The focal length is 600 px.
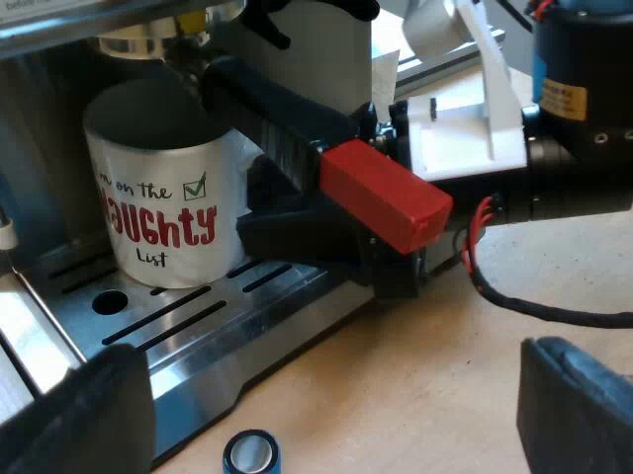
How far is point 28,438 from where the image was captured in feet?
0.27

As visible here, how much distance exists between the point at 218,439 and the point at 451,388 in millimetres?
145

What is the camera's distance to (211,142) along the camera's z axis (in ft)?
0.96

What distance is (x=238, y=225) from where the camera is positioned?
0.30m

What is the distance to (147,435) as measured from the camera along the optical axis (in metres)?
0.12

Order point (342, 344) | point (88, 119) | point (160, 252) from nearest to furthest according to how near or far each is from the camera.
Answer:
point (88, 119) < point (160, 252) < point (342, 344)

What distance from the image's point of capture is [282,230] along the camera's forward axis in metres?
0.29

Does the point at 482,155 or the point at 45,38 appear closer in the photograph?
the point at 45,38

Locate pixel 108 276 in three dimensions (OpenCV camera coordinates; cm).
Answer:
(-12.6, 1.4, 35.0)

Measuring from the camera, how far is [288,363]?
381 millimetres

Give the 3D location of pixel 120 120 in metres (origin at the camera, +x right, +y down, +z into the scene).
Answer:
(-0.106, -0.068, 0.313)

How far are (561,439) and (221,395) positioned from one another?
0.25 metres

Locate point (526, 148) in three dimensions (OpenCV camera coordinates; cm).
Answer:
(9.3, -4.8, 27.8)

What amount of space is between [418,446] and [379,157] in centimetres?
19.6

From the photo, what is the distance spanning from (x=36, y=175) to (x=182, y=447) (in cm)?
16.8

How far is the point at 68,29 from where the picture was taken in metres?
0.19

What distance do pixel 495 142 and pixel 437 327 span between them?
171 mm

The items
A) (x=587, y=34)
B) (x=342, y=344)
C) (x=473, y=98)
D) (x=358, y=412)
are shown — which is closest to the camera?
(x=587, y=34)

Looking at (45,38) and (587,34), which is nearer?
(45,38)

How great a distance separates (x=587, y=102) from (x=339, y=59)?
229 mm

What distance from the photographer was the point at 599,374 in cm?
9.7

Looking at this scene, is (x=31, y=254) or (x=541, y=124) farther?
(x=31, y=254)

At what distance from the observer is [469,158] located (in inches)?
10.89
